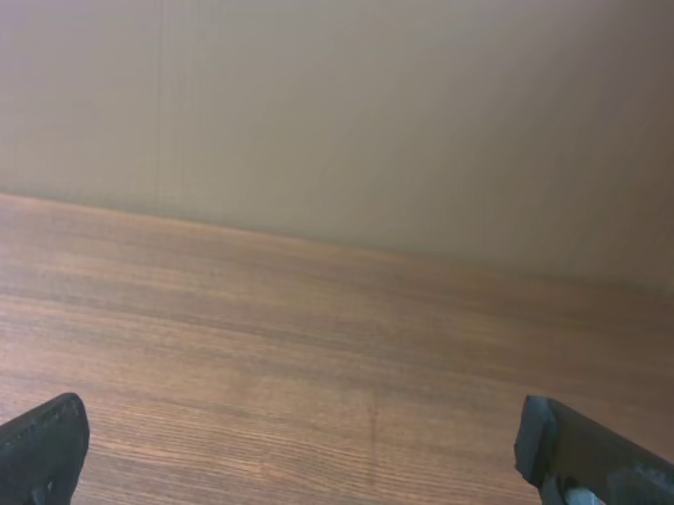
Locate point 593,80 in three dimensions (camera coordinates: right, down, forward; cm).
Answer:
(30.5, -20.6, 55.8)

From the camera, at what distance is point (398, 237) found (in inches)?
25.38

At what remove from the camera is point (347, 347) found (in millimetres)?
427

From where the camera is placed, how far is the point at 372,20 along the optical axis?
528 mm

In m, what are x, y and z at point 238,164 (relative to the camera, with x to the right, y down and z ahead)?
(-0.132, -0.117, 0.600)

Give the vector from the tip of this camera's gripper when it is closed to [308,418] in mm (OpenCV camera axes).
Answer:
(-16, 90, 245)

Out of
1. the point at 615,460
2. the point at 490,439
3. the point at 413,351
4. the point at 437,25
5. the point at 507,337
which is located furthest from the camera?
the point at 437,25

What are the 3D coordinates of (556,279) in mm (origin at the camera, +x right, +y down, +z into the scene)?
(303, 38, 647)

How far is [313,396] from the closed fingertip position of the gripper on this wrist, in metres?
0.279

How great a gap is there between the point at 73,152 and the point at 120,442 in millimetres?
452

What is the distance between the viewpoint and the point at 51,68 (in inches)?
21.46

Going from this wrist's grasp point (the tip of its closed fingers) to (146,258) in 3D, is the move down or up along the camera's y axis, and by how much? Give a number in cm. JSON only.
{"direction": "up", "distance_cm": 2.7}

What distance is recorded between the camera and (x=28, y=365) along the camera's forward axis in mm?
334

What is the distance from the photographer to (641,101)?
569 mm

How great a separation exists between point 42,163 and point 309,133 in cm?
36.9

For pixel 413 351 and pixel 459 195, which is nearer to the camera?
pixel 413 351

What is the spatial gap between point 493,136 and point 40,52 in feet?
1.889

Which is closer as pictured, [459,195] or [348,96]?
[348,96]

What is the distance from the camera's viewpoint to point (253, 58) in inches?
21.38

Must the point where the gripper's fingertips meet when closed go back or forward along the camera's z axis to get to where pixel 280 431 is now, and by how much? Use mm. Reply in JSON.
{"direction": "forward", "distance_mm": 229}

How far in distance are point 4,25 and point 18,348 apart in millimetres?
422

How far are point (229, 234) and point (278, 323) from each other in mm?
205

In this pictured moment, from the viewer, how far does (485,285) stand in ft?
1.952

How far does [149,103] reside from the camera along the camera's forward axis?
1.853 feet

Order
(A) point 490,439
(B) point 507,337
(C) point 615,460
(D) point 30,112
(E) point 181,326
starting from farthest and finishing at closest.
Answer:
(D) point 30,112 → (B) point 507,337 → (E) point 181,326 → (A) point 490,439 → (C) point 615,460

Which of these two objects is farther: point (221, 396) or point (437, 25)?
point (437, 25)

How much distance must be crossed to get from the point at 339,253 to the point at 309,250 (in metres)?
0.040
